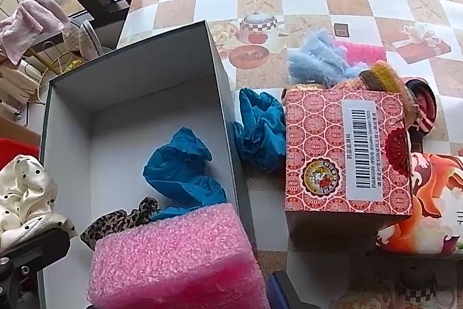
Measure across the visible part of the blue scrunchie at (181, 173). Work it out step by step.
Actual span ≈ 7.4 cm
Edges: (145, 180), (208, 163)
Span in pixels = √((208 − 145)² + (180 − 163)²) = 65 px
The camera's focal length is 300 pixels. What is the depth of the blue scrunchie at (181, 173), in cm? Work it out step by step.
Depth = focal length × actual span ÷ span in pixels = 300 × 7.4 ÷ 65 = 34.2 cm
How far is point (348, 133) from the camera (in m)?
0.159
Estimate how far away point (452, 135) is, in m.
0.262
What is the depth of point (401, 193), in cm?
14.5
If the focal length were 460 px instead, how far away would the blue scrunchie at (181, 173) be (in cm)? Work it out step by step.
Depth = focal length × actual span ÷ span in pixels = 460 × 7.4 ÷ 65 = 52.4 cm
